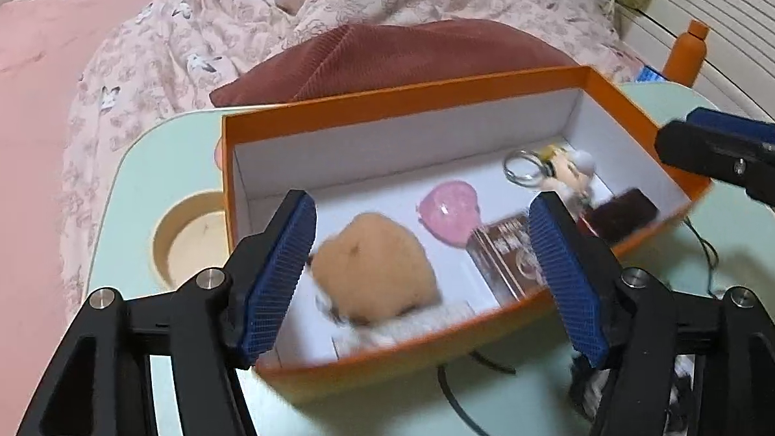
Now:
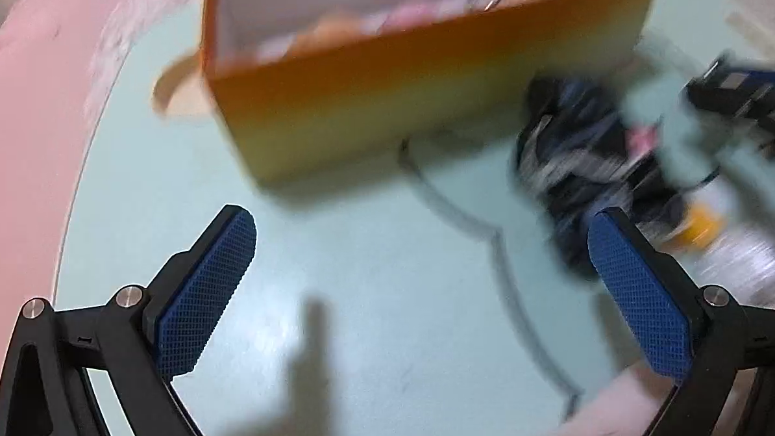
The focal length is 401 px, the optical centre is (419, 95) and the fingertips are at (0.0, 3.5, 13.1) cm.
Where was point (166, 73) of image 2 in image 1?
[169, 215]
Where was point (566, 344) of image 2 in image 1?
out of view
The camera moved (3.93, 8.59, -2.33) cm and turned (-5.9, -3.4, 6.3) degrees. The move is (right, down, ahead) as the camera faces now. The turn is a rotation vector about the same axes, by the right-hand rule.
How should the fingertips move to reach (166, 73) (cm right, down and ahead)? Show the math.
Match in image 1: (169, 215)
Lens distortion: too large to triangulate
Depth by eye ≈ 23.9 cm
Right of the camera ≈ -17.6 cm
Down from the camera ≈ -1.5 cm
Offset = (right, down, depth) − fingertips = (-17.6, -1.5, 23.9) − (0.0, 3.5, 13.1) = (-17.6, -5.0, 10.8) cm
Would closing now pinch that exact spot? no
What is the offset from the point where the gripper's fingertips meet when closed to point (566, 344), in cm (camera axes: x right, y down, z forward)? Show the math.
Match in image 1: out of view, so can't triangulate
Depth by eye ≈ 11.7 cm
Right of the camera ≈ 5.3 cm
Down from the camera ≈ 9.0 cm
Offset = (right, down, depth) − fingertips = (5.3, 9.0, 11.7) − (0.0, 3.5, 13.1) = (5.3, 5.5, -1.4) cm
Would closing now pinch that exact spot? no
